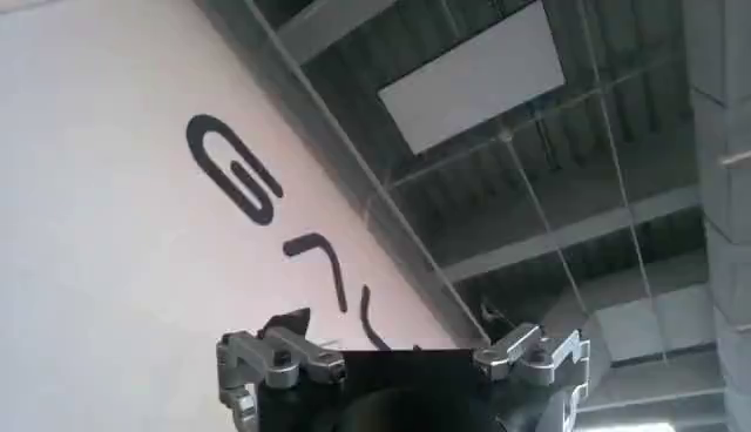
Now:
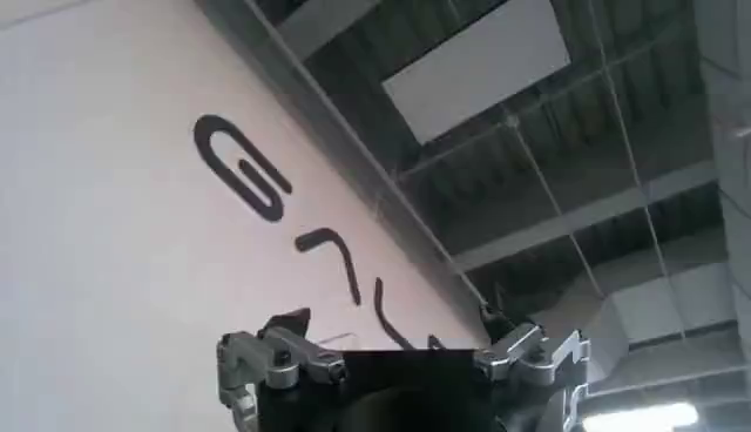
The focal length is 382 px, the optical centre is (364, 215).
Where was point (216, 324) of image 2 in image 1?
[198, 327]
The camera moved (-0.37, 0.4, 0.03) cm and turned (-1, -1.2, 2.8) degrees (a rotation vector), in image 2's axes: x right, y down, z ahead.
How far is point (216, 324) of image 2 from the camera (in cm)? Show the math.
Match in image 1: (198, 327)
Lens distortion: small
With the camera's turn undone = (198, 327) rotated by (1, 1.2, -2.8) degrees = (214, 327)
Disparity in y = 327 − 324 = 3 px, too small to triangulate
Estimated depth ≈ 54.3 cm
